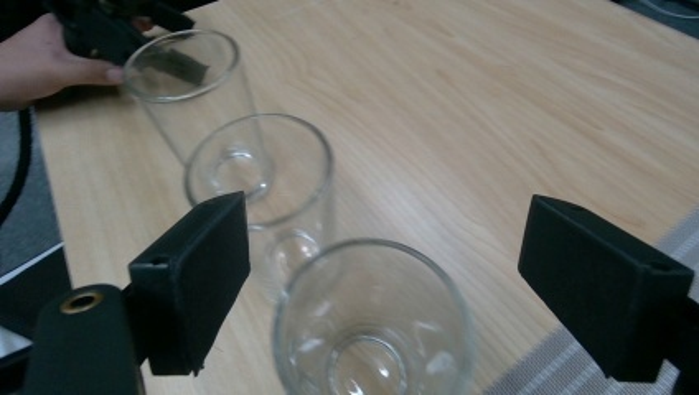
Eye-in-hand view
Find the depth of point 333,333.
Depth: 0.212 m.
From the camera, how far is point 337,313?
About 0.205 m.
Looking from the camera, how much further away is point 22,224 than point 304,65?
I'd say 0.638 m.
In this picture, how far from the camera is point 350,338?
0.212 m, roughly.
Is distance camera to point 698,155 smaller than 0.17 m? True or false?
False
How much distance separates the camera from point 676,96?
Approximately 0.325 m.
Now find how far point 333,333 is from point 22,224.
Somewhere around 1.212 m.
